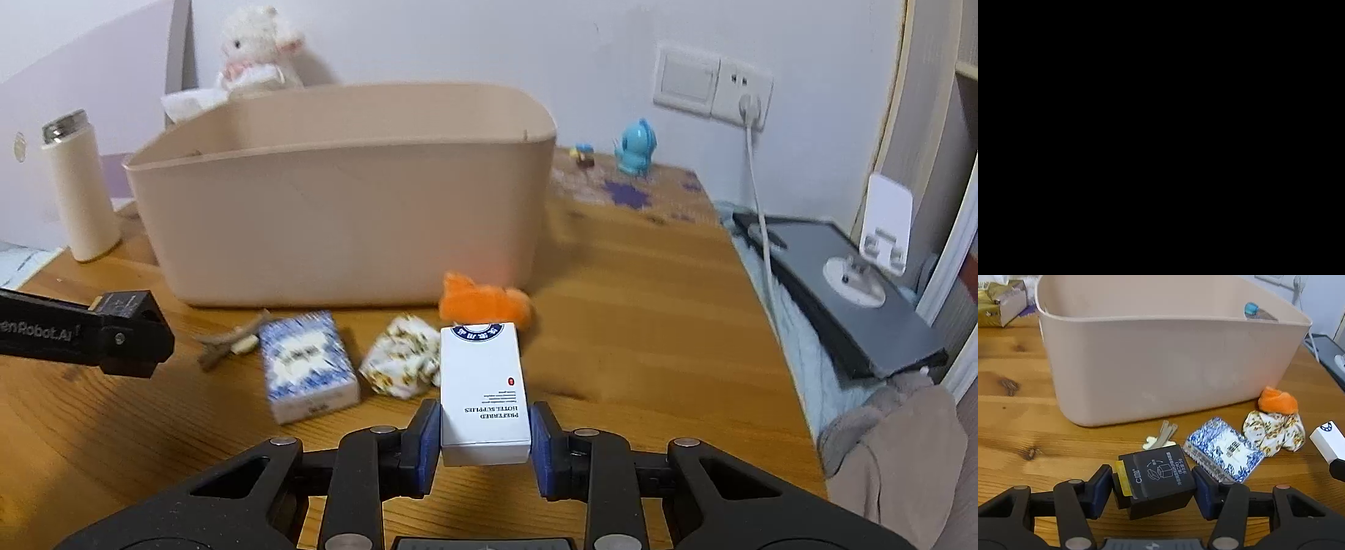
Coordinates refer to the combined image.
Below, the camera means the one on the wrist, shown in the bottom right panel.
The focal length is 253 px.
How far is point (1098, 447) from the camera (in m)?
0.218
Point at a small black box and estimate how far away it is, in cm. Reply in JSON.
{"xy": [1156, 480], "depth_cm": 12.4}
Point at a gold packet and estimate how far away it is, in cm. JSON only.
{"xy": [981, 304], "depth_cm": 32.6}
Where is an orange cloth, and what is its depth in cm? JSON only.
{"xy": [1276, 400], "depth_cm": 25.6}
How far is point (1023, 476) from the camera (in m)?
0.183
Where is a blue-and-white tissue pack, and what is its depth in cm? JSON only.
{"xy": [1222, 448], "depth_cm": 20.7}
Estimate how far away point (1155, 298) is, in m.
0.340
